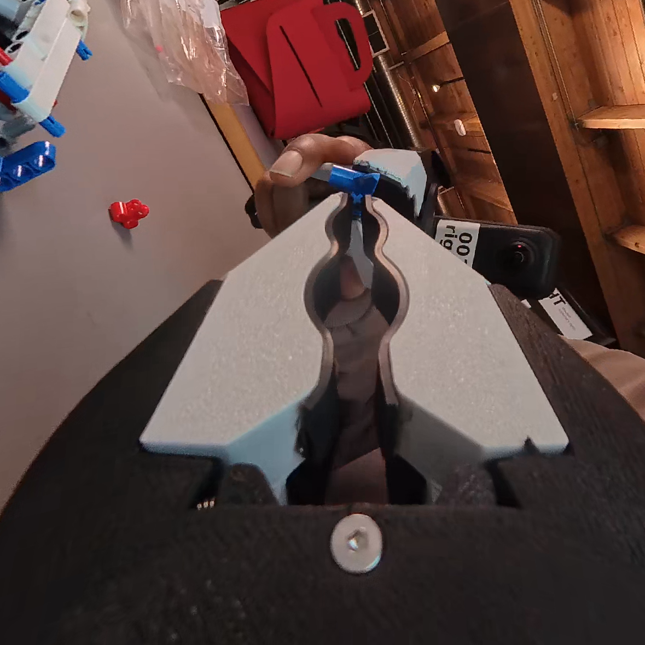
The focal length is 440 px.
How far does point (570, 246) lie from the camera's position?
4.314 meters

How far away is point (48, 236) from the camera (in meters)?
0.176

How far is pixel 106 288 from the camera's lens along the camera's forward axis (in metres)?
0.200

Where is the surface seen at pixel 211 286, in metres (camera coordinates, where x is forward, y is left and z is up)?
(0.098, 0.023, 0.009)

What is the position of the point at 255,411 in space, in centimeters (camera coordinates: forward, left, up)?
(7.4, 1.0, -1.3)

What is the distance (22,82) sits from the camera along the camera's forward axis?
13.9 centimetres

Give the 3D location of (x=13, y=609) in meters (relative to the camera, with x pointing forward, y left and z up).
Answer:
(0.058, 0.033, -0.030)

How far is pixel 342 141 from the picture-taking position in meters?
0.200

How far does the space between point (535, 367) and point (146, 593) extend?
0.207 feet

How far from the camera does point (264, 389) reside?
0.077 metres

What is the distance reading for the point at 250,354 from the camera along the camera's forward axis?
83 mm

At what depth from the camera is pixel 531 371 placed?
0.250 ft

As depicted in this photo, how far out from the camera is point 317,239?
108mm

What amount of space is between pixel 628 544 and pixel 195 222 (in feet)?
1.106
